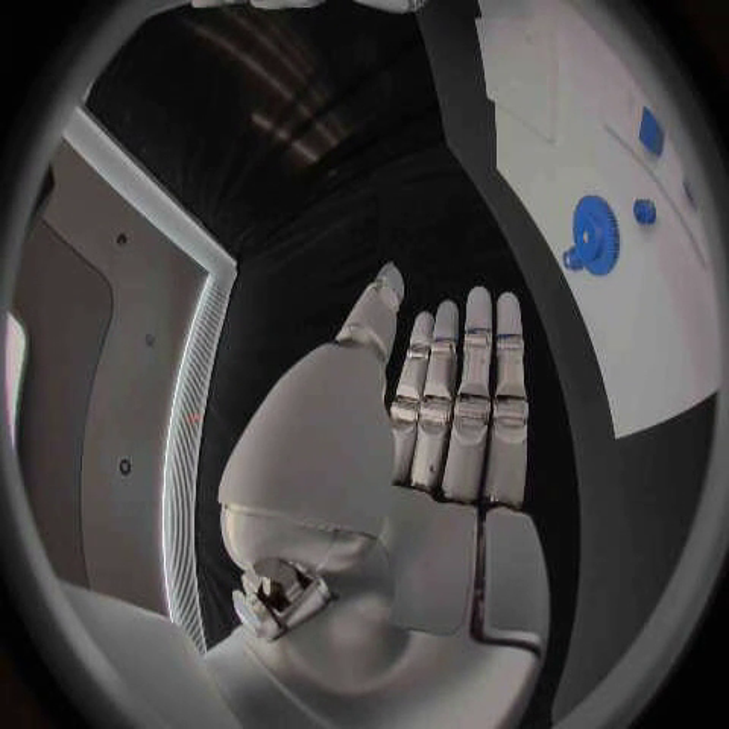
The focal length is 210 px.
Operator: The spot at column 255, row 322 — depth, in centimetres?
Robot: 119.1 centimetres
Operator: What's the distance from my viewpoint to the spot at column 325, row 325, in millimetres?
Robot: 904 millimetres
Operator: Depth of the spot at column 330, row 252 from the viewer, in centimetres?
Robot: 102.7 centimetres
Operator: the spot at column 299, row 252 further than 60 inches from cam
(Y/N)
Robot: N
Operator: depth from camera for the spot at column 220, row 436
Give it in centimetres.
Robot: 110.8 centimetres
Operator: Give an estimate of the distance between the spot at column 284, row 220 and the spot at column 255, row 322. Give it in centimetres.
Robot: 72.2 centimetres
